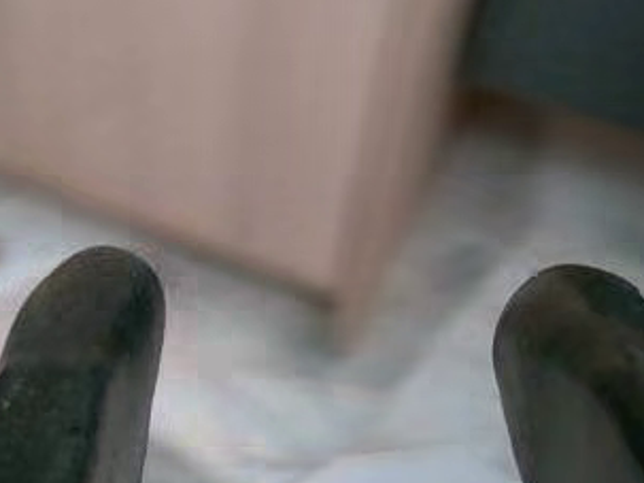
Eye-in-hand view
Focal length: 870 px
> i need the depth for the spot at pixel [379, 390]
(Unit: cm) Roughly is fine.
Estimated at 79 cm.
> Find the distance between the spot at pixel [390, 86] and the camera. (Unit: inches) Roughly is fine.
That's 22 in.
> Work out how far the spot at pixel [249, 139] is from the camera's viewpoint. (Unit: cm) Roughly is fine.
Looks like 65 cm.
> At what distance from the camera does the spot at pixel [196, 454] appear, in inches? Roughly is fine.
The camera is 28 in from the spot at pixel [196, 454].
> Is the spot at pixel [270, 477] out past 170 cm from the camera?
nope
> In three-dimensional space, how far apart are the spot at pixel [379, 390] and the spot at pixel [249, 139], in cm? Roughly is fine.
That's roughly 27 cm.
